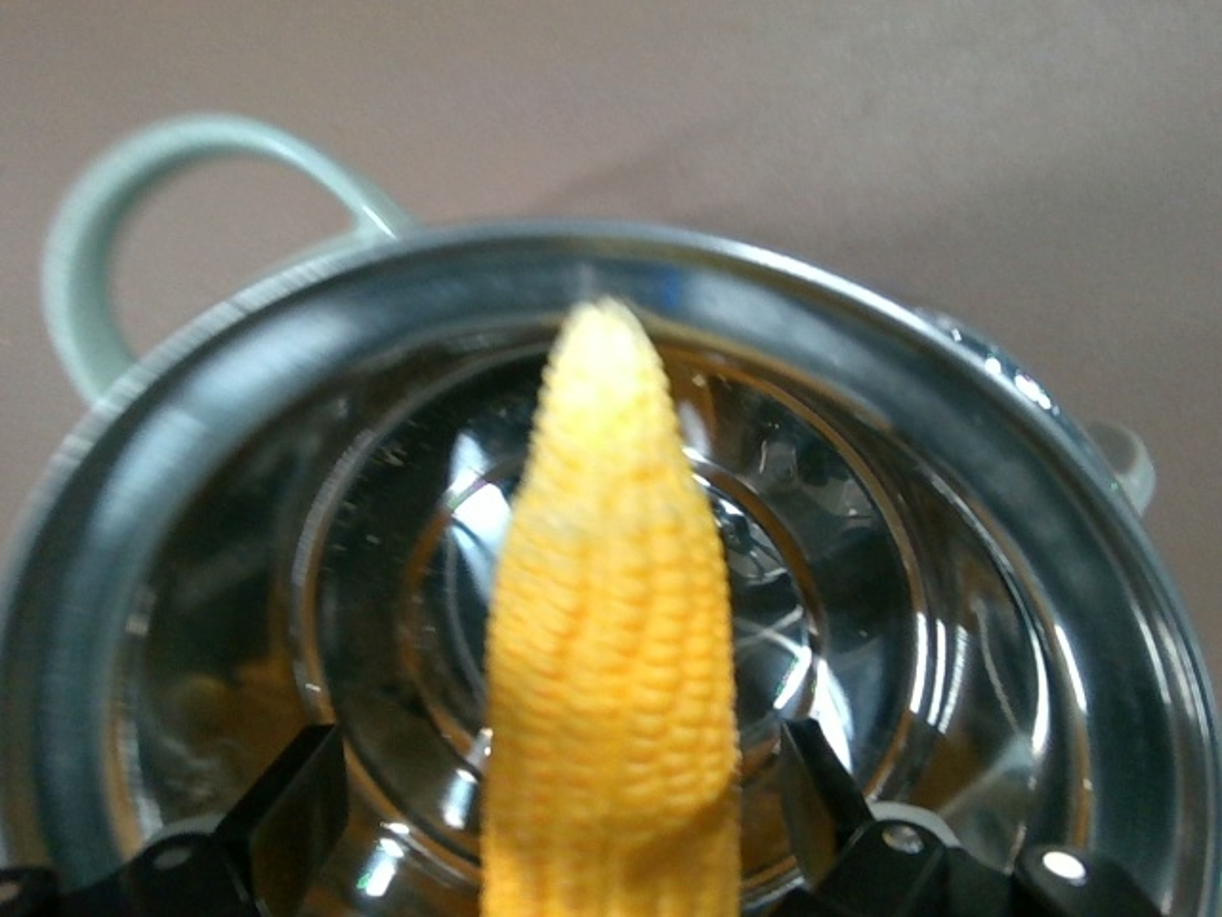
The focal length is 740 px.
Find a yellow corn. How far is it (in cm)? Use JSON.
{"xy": [611, 574], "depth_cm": 12.1}
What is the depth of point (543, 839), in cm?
13.7
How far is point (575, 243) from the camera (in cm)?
11.4
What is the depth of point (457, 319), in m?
0.125
